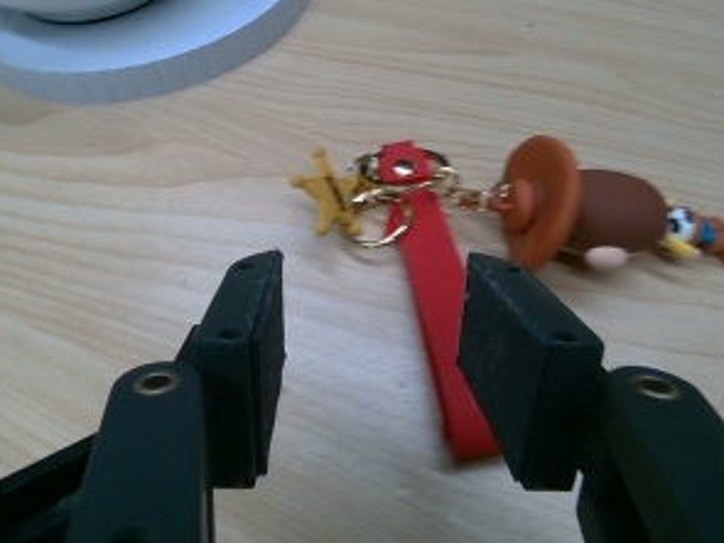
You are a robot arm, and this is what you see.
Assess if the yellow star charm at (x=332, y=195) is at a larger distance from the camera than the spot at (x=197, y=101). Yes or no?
No.
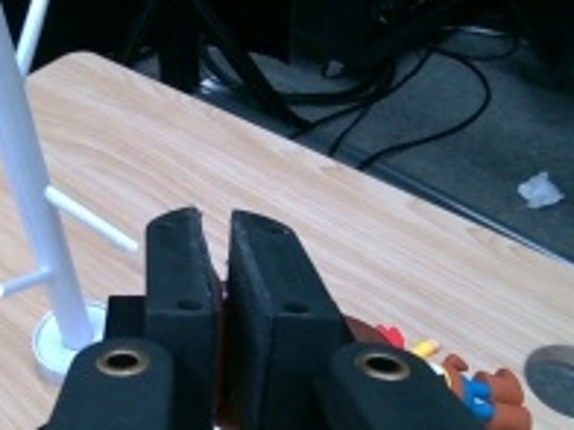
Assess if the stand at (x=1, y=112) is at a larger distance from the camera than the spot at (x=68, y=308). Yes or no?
No.
